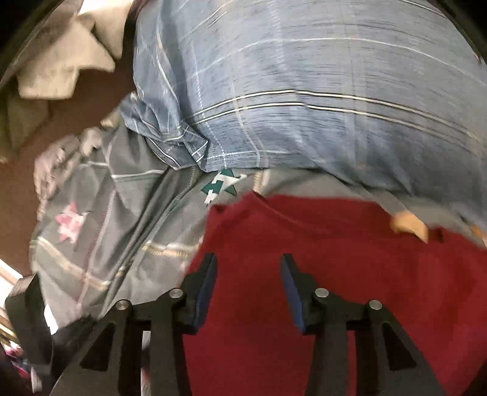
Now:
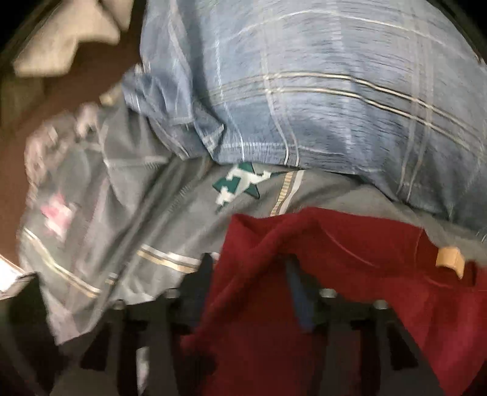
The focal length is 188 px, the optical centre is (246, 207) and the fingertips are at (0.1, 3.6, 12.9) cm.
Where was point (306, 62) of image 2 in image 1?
[261, 84]
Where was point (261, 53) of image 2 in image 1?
[229, 80]
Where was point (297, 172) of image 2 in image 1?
[264, 170]
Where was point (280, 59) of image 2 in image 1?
[243, 83]
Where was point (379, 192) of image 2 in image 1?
[334, 178]
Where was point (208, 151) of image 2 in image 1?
[196, 162]
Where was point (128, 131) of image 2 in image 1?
[129, 149]
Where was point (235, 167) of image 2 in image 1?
[218, 173]
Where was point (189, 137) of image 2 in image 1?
[180, 152]
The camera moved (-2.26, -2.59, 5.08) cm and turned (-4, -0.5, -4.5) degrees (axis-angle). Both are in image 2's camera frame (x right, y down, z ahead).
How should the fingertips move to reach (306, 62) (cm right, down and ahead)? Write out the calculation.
Same point in image 1: (261, 84)
Lens distortion: too large to triangulate
Estimated depth ≈ 12.4 cm
Right of the camera ≈ 5.4 cm
Down from the camera ≈ -12.9 cm
Offset = (right, down, depth) − fingertips = (5.4, -12.9, 12.4) − (0.1, 3.6, 12.9) = (5.3, -16.5, -0.5) cm
Between the fingers? no
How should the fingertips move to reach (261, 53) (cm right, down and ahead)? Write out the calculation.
Same point in image 1: (229, 80)
Lens distortion: too large to triangulate
Estimated depth ≈ 14.4 cm
Right of the camera ≈ 1.6 cm
Down from the camera ≈ -15.7 cm
Offset = (right, down, depth) − fingertips = (1.6, -15.7, 14.4) − (0.1, 3.6, 12.9) = (1.5, -19.3, 1.5) cm
Between the fingers? no
